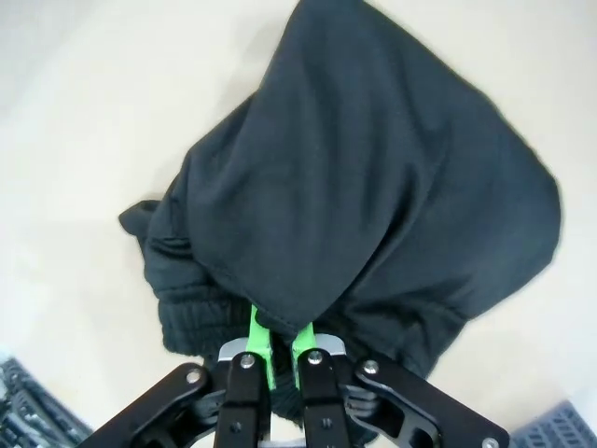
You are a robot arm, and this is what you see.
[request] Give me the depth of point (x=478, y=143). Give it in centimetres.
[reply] approximately 13.6 cm
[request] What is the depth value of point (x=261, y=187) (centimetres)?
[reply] approximately 12.5 cm
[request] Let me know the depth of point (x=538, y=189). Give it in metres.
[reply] approximately 0.142 m
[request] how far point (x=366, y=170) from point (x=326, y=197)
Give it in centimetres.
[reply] approximately 1.9 cm
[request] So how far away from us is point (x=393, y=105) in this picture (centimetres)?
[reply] approximately 12.5 cm
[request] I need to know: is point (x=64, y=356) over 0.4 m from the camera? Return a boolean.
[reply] false
